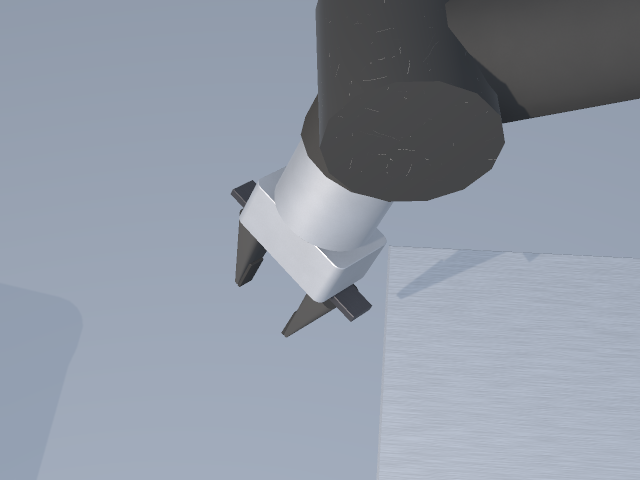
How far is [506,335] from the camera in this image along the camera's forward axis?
103.2cm

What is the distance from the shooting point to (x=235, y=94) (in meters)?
2.178

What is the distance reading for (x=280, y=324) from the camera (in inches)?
74.11

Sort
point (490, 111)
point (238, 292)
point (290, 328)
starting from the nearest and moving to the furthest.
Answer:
point (490, 111) → point (290, 328) → point (238, 292)

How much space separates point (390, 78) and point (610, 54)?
0.407 feet

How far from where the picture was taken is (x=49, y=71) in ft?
7.287

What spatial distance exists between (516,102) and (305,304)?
0.236 meters

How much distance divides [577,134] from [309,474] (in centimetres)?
79.4

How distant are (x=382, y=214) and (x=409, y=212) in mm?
1222

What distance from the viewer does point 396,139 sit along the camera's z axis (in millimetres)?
696

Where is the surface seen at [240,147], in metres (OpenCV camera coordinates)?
(-0.139, -0.162, 2.102)

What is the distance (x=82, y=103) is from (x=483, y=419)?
137.1 cm

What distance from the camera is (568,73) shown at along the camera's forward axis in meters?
0.678

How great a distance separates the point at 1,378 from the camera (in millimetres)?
1833

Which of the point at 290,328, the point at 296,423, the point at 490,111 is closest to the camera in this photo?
the point at 490,111

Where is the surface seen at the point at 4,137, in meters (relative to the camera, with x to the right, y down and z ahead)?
(-0.558, -0.181, 2.126)

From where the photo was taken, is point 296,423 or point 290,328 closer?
point 290,328

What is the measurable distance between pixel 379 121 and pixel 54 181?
1465 mm

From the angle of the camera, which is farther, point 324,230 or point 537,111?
point 324,230

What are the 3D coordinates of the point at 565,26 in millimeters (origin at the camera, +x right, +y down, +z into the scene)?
(137, -119, 672)

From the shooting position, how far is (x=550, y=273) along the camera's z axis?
1.069 metres

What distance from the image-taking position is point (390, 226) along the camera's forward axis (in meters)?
1.993

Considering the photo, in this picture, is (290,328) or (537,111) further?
(290,328)
